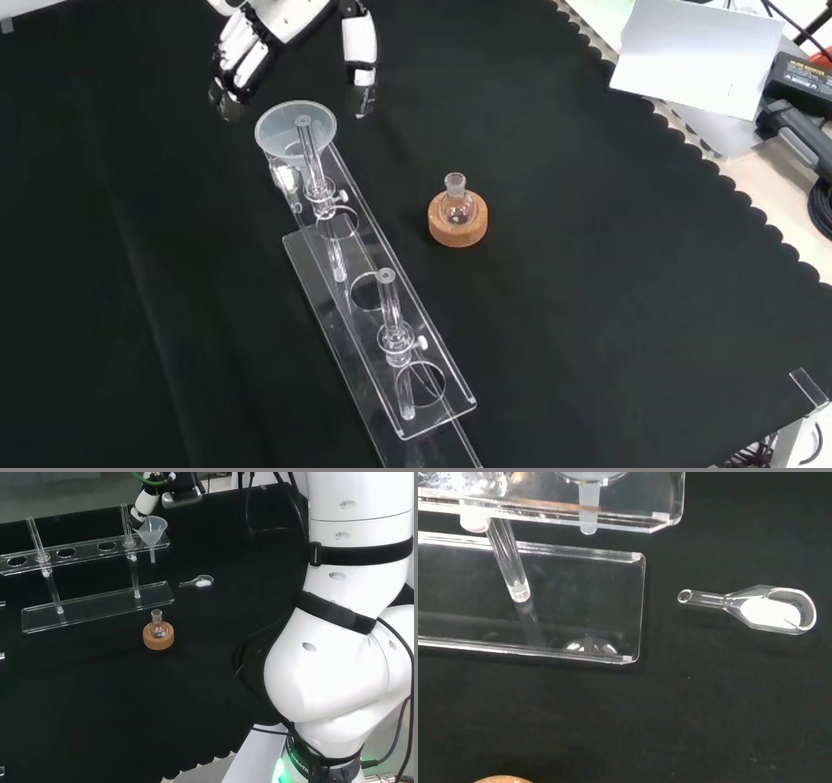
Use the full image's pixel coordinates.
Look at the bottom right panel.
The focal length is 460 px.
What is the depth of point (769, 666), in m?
0.358
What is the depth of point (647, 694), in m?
0.348
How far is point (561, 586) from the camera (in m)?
0.377
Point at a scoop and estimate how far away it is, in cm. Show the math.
Location: (762, 607)
Edges: (678, 595), (816, 615)
Apparent span = sqrt((816 - 678)^2 + (615 - 595)^2) = 139 px
Real span ≈ 10.6 cm
Depth = focal length * real span / apparent span = 460 * 10.6 / 139 = 35.1 cm
